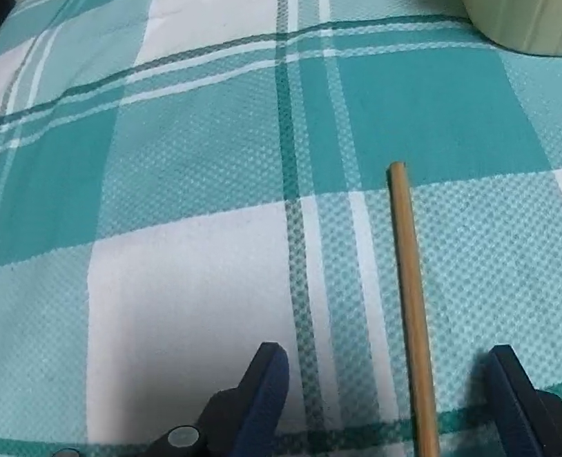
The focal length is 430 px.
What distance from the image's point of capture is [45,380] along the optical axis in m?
0.14

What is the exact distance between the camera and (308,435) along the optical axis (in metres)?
0.11

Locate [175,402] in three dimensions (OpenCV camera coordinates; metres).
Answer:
(-0.035, 0.053, 0.123)

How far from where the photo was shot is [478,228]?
5.06 inches

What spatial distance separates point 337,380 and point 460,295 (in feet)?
0.15

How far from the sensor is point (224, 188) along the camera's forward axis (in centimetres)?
15.4

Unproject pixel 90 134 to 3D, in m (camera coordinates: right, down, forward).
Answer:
(-0.092, -0.044, 0.185)

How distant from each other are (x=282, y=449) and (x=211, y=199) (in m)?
0.09

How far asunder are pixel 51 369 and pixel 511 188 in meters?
0.18

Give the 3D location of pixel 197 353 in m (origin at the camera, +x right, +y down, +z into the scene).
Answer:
(-0.028, 0.038, 0.129)

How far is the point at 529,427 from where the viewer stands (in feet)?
0.23

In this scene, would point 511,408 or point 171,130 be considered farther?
point 171,130

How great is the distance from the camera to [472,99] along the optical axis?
0.15 metres

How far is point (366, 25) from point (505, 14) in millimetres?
65

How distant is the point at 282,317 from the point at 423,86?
106mm

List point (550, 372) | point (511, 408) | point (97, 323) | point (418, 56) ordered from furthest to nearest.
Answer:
point (418, 56) > point (97, 323) > point (550, 372) > point (511, 408)

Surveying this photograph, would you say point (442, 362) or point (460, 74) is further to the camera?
point (460, 74)

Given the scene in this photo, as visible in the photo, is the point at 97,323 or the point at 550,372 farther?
the point at 97,323

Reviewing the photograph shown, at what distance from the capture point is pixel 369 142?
0.15 m

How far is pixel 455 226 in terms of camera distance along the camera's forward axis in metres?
0.13

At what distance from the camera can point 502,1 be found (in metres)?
0.15

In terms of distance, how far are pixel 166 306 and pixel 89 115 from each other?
113 millimetres

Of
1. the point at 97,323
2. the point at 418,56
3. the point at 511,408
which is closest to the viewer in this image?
the point at 511,408
